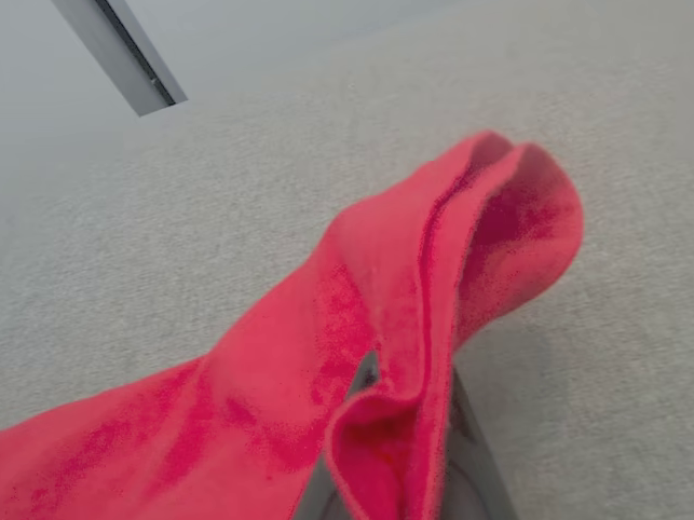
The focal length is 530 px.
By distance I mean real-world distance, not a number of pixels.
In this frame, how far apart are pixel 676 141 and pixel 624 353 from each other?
0.096m

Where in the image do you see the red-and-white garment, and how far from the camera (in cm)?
(139, 468), 16.6 cm

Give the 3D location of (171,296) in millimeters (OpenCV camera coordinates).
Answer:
(-71, 15, 225)

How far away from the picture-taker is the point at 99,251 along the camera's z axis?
0.271 m

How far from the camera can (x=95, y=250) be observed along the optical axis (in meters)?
0.274

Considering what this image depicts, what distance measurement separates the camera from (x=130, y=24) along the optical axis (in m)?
0.654

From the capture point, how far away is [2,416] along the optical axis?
21.3 cm

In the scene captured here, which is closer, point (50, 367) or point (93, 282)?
point (50, 367)

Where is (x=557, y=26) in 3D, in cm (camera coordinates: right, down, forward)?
(11.0, -12.2, 28.1)

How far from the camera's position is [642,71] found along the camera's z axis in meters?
0.230

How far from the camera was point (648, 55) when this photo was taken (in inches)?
9.35

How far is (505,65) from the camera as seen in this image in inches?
10.60

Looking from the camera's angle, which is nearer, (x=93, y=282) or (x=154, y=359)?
(x=154, y=359)

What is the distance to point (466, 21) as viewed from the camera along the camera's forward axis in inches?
12.79

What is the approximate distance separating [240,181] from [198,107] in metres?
0.130

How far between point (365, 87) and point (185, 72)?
45.9cm

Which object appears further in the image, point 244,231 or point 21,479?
point 244,231

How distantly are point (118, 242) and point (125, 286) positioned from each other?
1.48 inches
